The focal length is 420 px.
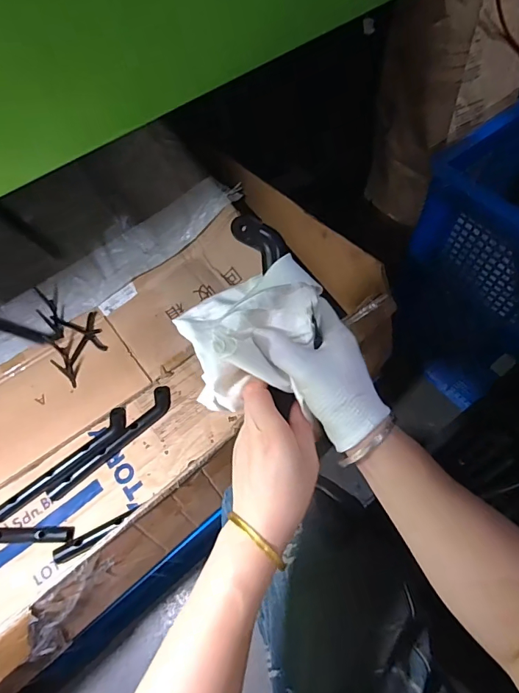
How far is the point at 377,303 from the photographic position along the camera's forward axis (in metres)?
0.63

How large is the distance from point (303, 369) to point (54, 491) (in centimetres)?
53.8

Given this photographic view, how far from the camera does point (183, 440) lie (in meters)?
0.72

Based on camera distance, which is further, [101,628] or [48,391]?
[48,391]

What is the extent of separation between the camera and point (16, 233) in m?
0.80

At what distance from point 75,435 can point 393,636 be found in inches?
22.48

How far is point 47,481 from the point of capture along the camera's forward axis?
2.246ft

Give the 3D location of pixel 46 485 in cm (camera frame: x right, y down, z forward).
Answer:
(-34.2, 22.4, 68.1)

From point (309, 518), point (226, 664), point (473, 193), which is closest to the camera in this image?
point (226, 664)

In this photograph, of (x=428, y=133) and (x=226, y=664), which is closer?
(x=226, y=664)

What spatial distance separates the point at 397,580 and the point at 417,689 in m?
0.09

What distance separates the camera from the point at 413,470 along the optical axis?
33.7cm

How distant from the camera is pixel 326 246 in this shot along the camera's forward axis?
741 millimetres

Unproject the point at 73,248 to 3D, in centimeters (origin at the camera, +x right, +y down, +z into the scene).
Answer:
(-37.1, -19.6, 84.6)

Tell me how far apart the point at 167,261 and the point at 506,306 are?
62.1cm

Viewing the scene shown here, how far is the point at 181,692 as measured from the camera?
287mm

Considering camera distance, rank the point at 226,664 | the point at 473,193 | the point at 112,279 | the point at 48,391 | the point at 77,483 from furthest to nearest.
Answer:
the point at 112,279
the point at 48,391
the point at 77,483
the point at 473,193
the point at 226,664

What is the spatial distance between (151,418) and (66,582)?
0.914 ft

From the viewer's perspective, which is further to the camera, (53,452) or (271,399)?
(53,452)

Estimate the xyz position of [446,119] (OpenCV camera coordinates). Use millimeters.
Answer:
(362, -439, 820)

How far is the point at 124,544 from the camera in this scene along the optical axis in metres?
0.56

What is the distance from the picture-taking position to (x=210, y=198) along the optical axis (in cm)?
82.4

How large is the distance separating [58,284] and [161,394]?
311mm
